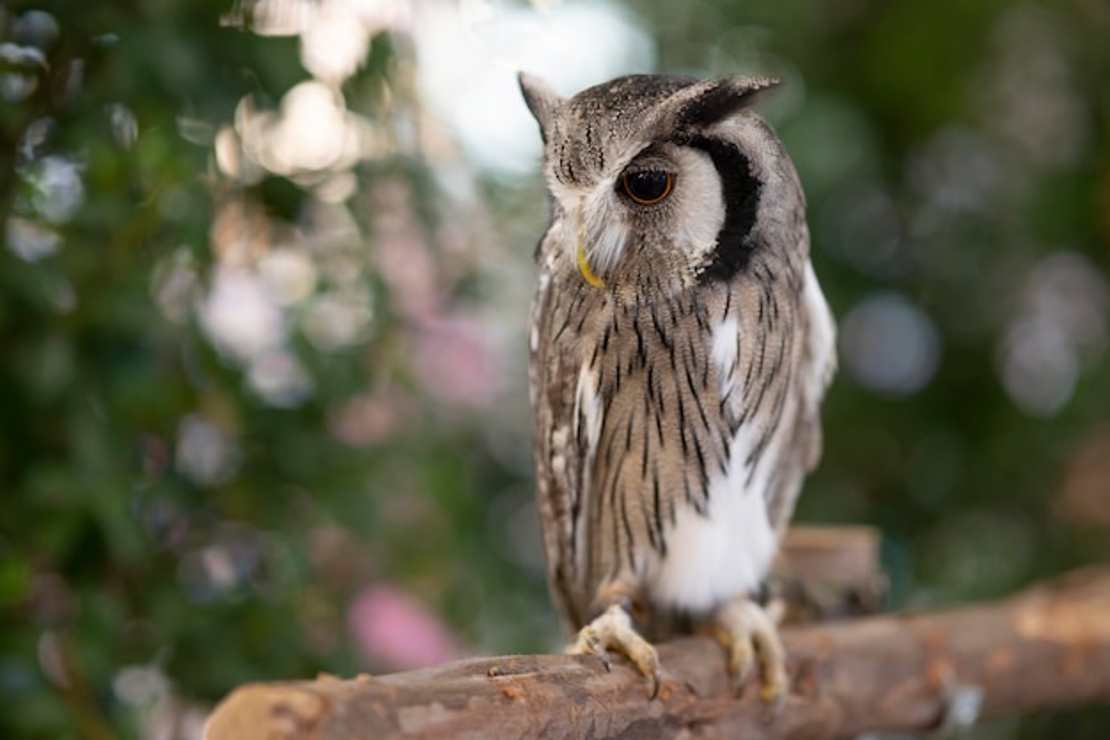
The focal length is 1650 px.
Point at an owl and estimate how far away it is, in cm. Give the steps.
Pixel: (669, 366)
Edge pixels: (658, 680), (669, 78)
Size in the image = sqrt((669 - 658)^2 + (680 - 78)^2) = 602 px
Physical size: about 20.0 cm
Distance = focal length * physical size / size in the image = 1650 * 20.0 / 602 = 54.8 cm
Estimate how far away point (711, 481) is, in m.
0.564
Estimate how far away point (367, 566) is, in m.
0.695
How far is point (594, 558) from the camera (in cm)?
59.6
